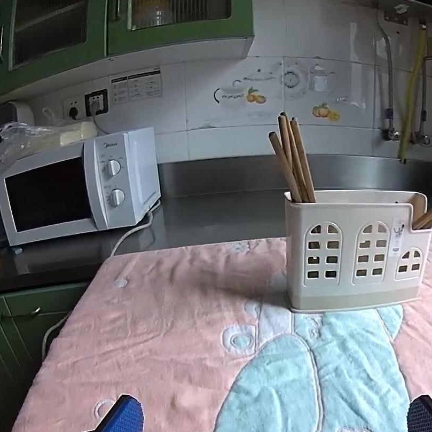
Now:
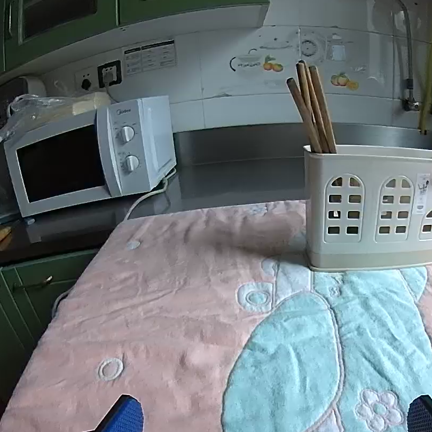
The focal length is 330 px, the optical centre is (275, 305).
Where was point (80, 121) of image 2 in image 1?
[67, 153]
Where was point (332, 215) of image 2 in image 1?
[312, 260]
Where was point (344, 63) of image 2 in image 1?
[325, 94]
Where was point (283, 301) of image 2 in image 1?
[265, 344]
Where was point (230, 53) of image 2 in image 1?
[214, 84]
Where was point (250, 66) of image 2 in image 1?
[233, 98]
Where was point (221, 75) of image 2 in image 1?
[205, 106]
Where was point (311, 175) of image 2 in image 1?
[291, 222]
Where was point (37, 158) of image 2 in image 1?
[25, 188]
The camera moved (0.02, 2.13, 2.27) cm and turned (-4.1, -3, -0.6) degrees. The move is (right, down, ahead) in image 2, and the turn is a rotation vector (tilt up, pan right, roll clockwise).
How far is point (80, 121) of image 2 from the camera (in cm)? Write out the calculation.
In image 1: (67, 153)
Lens distortion: too large to triangulate
Estimated depth ≈ 60.4 cm
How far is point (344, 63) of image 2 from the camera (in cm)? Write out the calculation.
In image 1: (325, 94)
Lens distortion: too large to triangulate
Estimated depth ≈ 87.5 cm
